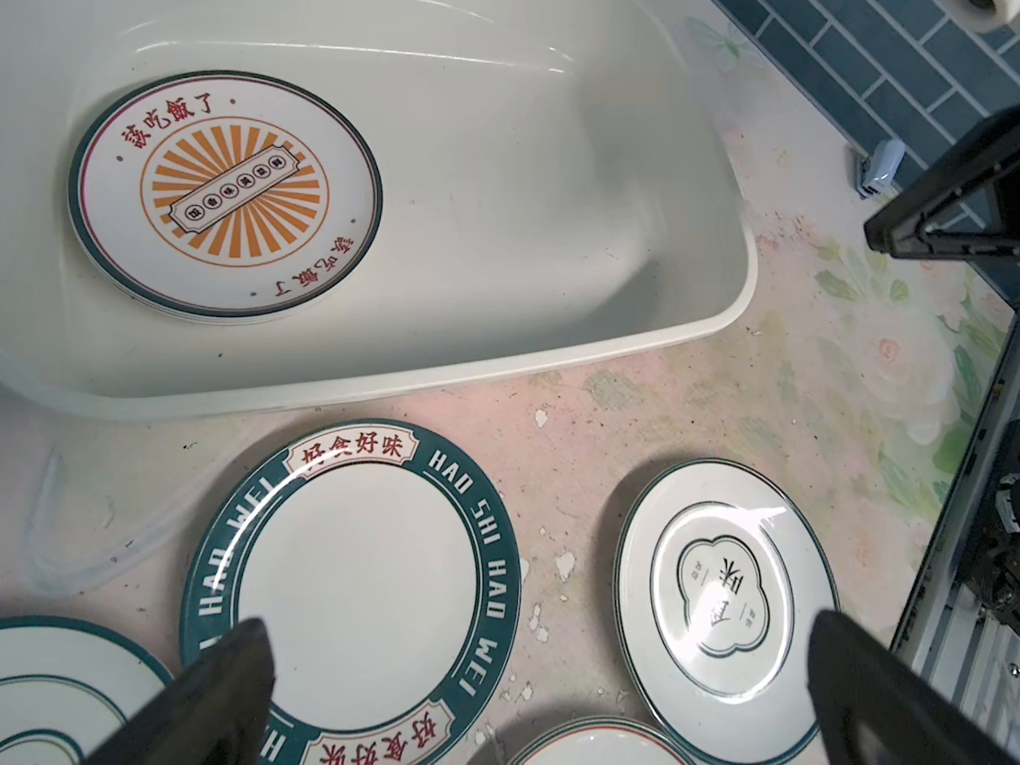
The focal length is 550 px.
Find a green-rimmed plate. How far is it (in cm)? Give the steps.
Location: (360, 543)
Opposite edges: (185, 592), (518, 592)
Size in pixels = 518 − 185 = 333 px
Physical size ≈ 18.1 cm
Distance = focal length × physical size ÷ size in pixels = 550 × 18.1 ÷ 333 = 29.9 cm
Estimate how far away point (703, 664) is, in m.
0.37
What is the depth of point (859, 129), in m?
0.72
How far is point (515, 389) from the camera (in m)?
0.40
